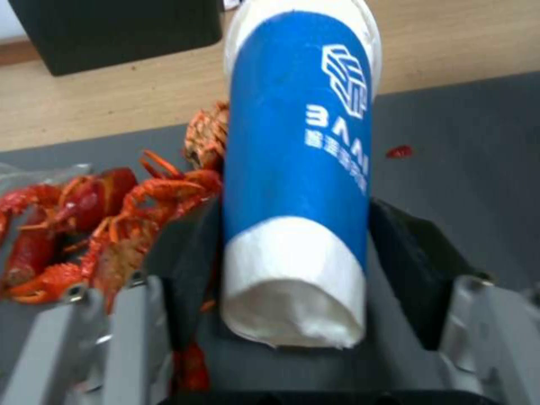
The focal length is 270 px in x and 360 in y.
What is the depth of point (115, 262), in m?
0.11
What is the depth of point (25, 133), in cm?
26.7
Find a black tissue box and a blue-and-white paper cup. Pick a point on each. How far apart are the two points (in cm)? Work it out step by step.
Black tissue box: at (77, 35), depth ≈ 32.4 cm
Blue-and-white paper cup: at (302, 58), depth ≈ 12.2 cm
Difference in the image plane ≈ 26.7 cm
Depth difference = 32.4 - 12.2 = 20.2 cm
Straight-line distance = √(difference in the image plane² + depth difference²) = √(26.7² + 20.2²) = 33.5 cm
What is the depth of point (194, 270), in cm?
10.4
